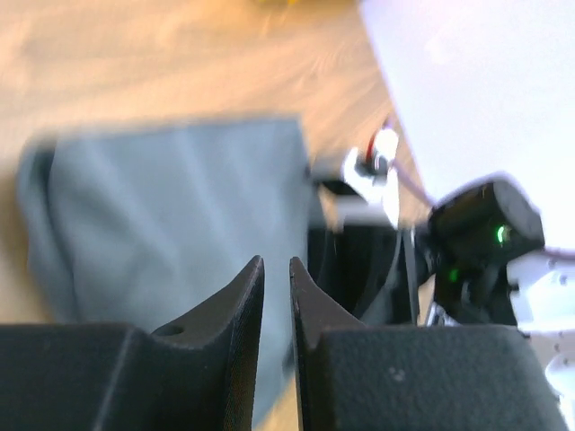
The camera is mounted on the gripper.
Taking 0.01 m as the threshold, is the spot at pixel (x=340, y=397) beyond it from the camera? Write 1 for yes and 0 for no.
Answer:
1
What distance separates the spot at pixel (x=252, y=242) from the camera? A rough figure will do.
Answer:
0.26 m
depth of the spot at pixel (x=430, y=277)
A rough figure will do.
Answer:
0.31 m
Depth reading at the spot at pixel (x=281, y=127)? A rough figure will do.
Answer:
0.31 m
Hey, which is nearer the camera, the spot at pixel (x=482, y=91) or the spot at pixel (x=494, y=279)?
Answer:
the spot at pixel (x=494, y=279)
distance the spot at pixel (x=430, y=277) and the spot at pixel (x=494, y=279)
A rough figure will do.
Answer:
0.07 m
Not the pixel distance, the real one: how far is the spot at pixel (x=252, y=242) from the spot at pixel (x=388, y=197)? A rough figure will do.
Answer:
0.12 m
From this vantage point, how far off is the spot at pixel (x=388, y=197)? A rough figure will do.
Answer:
0.29 m
